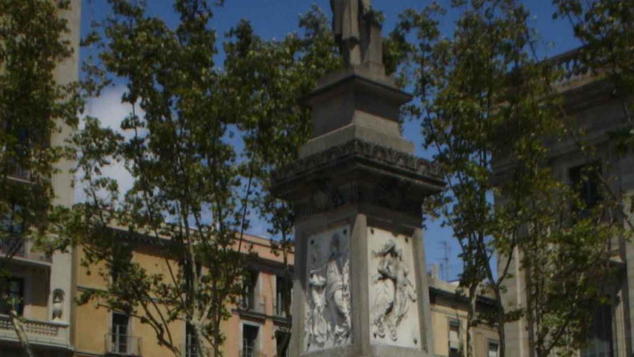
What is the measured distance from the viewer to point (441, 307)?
58285 mm

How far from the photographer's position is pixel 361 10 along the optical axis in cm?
1575

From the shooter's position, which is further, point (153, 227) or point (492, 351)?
point (492, 351)

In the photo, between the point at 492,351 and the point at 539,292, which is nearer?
the point at 539,292

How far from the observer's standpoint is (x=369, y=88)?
15315 millimetres

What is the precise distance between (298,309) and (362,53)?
3.34 metres

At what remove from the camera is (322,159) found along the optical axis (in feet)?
48.6

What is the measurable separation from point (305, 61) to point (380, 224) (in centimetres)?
1366

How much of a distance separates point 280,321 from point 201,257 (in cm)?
2615

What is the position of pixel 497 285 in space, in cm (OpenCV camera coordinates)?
(353, 209, 2418)

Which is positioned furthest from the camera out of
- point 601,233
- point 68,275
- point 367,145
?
point 68,275

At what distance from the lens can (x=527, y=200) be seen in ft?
84.0

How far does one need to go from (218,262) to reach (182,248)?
917 mm

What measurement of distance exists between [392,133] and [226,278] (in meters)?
12.0

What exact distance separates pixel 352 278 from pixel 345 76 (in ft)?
8.50

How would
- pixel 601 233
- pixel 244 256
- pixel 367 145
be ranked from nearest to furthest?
pixel 367 145 < pixel 601 233 < pixel 244 256

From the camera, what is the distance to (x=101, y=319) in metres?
46.0

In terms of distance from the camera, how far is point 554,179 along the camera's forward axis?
2743 centimetres

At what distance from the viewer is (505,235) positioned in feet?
82.0

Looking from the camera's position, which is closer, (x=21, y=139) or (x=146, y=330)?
(x=21, y=139)

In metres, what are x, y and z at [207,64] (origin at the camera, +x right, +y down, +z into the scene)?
(-2.36, -2.45, 26.81)

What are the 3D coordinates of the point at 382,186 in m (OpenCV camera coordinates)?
(0.78, 0.09, 14.78)

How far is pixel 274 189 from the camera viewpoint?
15687mm
